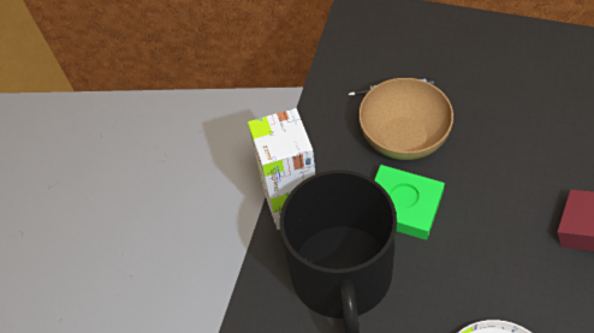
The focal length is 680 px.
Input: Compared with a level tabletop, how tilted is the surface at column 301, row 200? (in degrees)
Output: About 90°.
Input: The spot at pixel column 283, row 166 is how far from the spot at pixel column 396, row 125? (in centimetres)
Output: About 17.2 cm.
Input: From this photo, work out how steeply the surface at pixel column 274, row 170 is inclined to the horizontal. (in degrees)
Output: About 90°.
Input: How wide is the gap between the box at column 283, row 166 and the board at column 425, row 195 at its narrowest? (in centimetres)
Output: About 3.9 cm.
